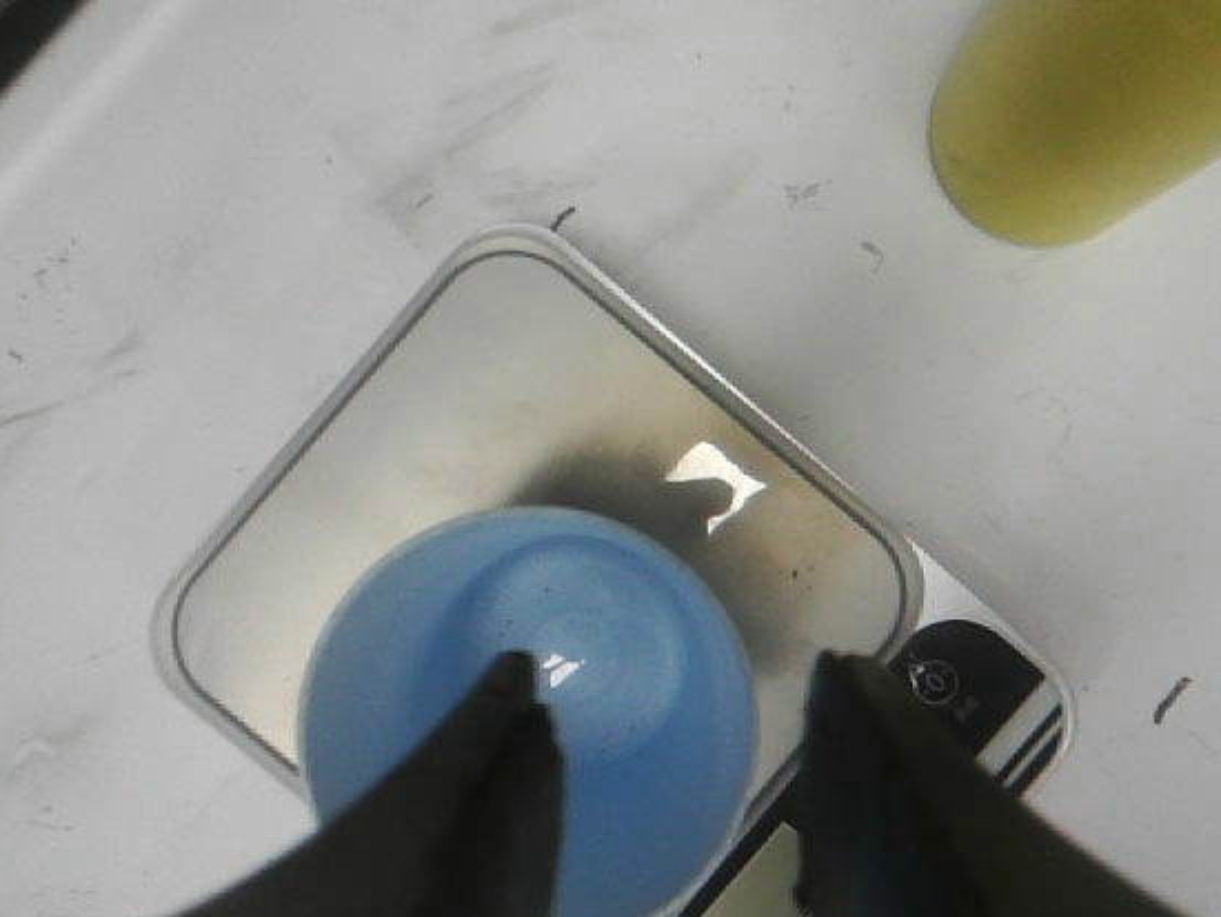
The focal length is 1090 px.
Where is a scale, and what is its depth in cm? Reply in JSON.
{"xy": [525, 383], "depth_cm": 25.8}
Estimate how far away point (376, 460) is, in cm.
25.7
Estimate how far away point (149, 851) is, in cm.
29.2
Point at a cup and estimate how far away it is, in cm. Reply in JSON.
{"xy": [642, 671], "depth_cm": 20.9}
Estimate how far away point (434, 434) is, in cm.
25.7
